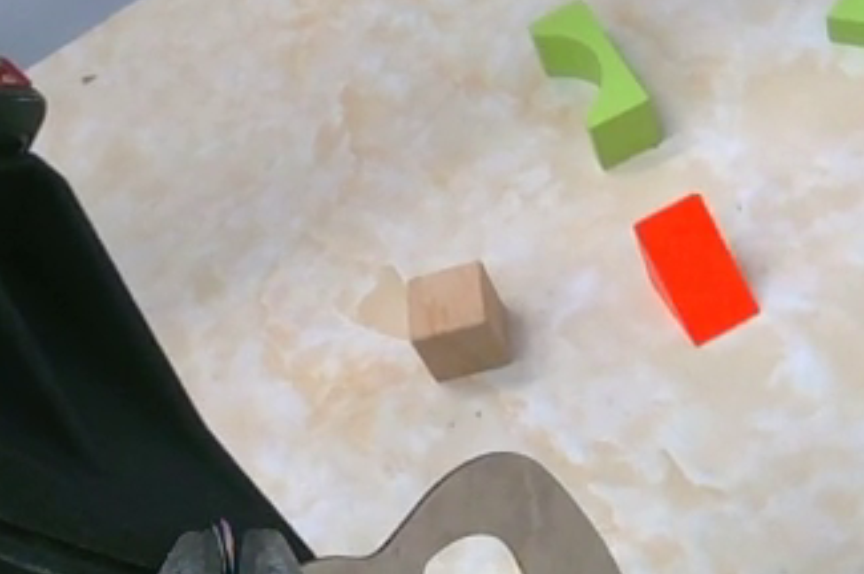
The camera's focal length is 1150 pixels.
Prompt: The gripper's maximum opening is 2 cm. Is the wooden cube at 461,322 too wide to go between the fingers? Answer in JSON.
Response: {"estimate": true}

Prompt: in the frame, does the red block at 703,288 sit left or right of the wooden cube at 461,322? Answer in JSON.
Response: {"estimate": "right"}

